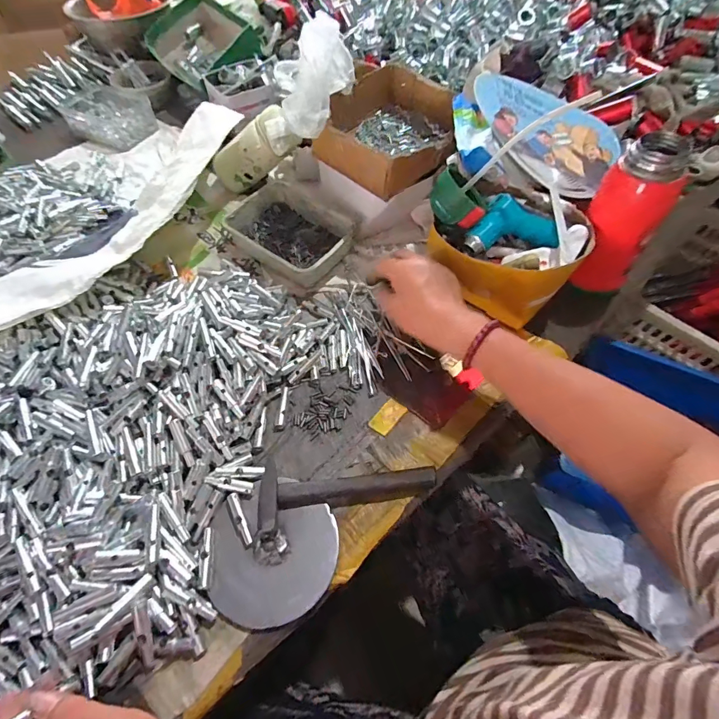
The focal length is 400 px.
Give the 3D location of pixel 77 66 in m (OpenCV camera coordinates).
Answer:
(-0.641, -0.666, 0.904)

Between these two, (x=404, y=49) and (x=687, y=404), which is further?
(x=687, y=404)

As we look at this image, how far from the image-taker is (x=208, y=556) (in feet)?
1.21

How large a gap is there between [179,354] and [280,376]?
0.380ft

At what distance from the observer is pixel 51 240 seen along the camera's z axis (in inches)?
23.89

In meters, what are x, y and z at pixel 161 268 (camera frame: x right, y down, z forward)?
(-0.297, -0.137, 0.598)

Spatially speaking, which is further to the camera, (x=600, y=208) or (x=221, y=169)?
(x=221, y=169)

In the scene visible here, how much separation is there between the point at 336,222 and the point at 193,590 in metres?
0.49

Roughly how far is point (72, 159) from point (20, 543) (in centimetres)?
69.6

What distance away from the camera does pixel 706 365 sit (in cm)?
92.4

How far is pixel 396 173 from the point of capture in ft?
1.66

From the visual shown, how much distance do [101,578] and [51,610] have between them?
0.183 ft

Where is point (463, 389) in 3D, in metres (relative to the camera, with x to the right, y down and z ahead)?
(0.120, 0.036, 0.473)

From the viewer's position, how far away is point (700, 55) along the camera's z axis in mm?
964

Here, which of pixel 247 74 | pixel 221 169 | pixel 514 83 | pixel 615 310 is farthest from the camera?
pixel 615 310

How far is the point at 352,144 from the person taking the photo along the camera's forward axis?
1.677 ft

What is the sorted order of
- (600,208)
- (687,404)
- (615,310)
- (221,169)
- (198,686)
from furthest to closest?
1. (615,310)
2. (687,404)
3. (221,169)
4. (600,208)
5. (198,686)

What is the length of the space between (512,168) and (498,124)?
0.206 ft

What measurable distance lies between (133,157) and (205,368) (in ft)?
1.79

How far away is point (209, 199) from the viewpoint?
0.68 m

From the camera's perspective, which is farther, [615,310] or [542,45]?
[615,310]

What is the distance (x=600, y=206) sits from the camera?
483mm

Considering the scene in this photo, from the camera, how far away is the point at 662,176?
0.43m
